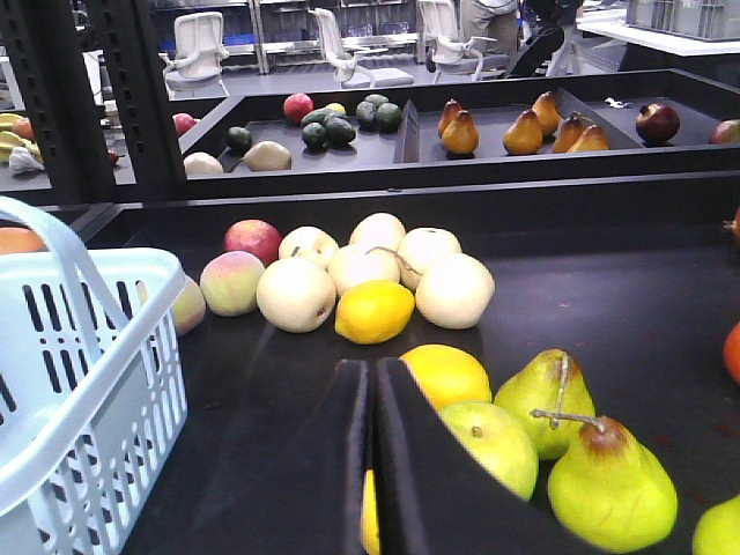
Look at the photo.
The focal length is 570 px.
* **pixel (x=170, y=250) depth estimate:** 0.870 meters.
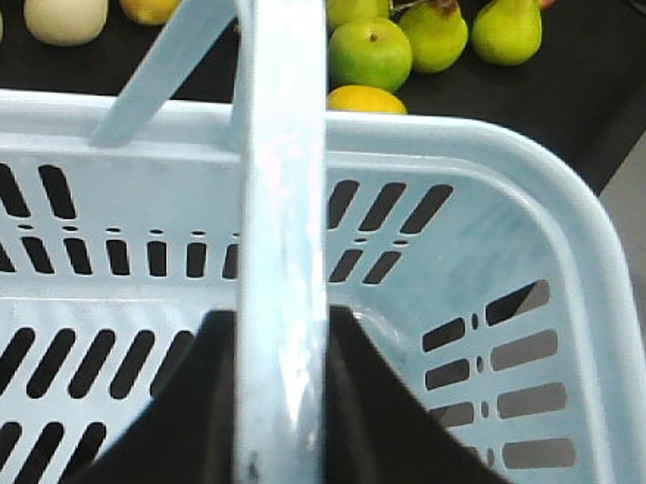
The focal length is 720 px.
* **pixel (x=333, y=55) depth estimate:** 0.667 meters.
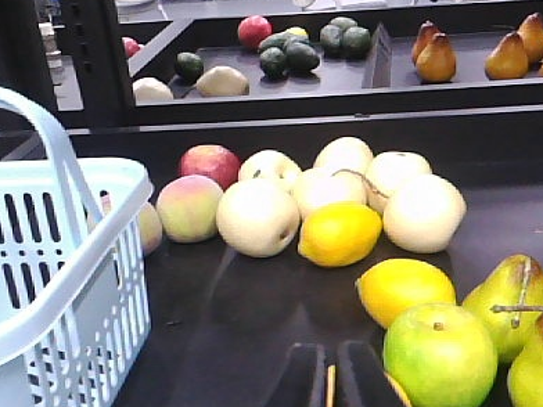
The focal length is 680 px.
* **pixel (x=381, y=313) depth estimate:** 0.561 meters.
